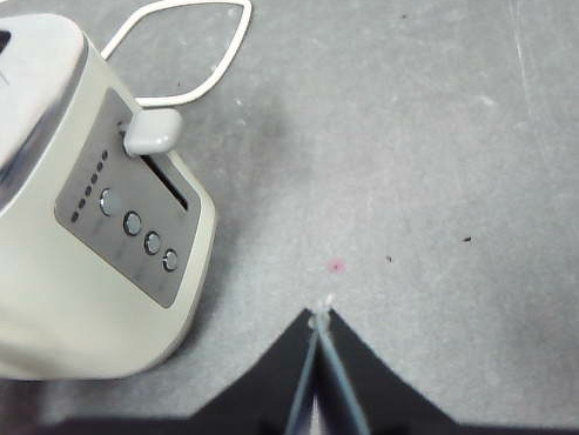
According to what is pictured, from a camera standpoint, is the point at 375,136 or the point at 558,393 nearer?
the point at 558,393

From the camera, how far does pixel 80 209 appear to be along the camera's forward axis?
260 millimetres

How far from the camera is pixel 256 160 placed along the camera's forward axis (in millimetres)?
437

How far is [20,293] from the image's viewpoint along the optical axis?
9.92 inches

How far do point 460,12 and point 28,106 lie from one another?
0.361 metres

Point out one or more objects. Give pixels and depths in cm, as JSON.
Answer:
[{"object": "button", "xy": [133, 223], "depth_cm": 29.4}]

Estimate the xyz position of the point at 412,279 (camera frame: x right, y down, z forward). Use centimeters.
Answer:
(7.9, 4.0, 33.5)

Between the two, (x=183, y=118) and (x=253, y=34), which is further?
(x=253, y=34)

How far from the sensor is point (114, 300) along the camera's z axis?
11.37 inches

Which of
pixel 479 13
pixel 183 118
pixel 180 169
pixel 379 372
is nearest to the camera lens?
pixel 379 372

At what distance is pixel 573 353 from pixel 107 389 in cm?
29.0

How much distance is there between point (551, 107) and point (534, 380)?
0.199 metres

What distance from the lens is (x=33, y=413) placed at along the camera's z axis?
37.2 centimetres

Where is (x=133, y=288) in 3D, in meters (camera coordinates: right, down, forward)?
(-0.085, 0.039, 0.297)

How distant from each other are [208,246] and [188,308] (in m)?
0.047

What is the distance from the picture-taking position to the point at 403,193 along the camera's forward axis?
37.3 centimetres

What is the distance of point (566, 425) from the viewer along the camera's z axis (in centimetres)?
26.4

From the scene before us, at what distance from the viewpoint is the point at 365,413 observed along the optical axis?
0.082 meters
